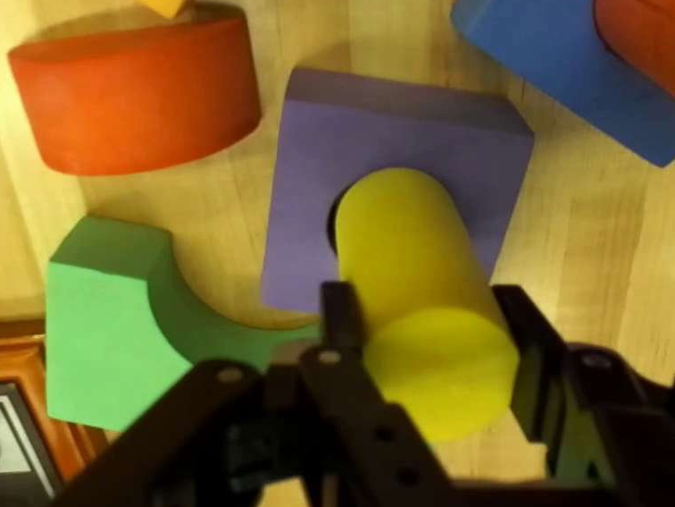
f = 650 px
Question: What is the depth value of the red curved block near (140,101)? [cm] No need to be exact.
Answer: Approximately 19cm

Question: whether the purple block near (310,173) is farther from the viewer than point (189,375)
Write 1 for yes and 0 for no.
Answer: 1

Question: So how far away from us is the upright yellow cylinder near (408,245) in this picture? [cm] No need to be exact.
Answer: Approximately 16cm

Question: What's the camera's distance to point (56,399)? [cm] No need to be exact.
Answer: Approximately 25cm

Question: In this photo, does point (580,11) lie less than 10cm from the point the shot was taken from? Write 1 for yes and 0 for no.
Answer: 0

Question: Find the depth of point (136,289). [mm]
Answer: Approximately 226mm

